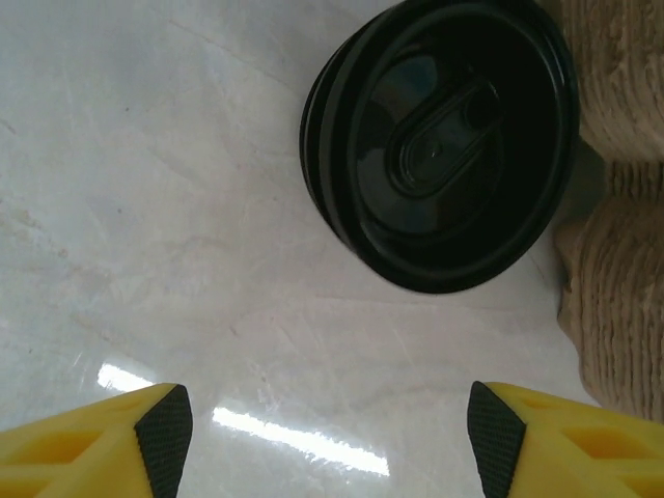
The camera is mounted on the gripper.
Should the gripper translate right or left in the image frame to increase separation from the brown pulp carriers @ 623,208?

left

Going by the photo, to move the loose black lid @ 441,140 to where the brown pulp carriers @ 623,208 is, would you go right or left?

right

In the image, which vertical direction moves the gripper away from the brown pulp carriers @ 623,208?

down

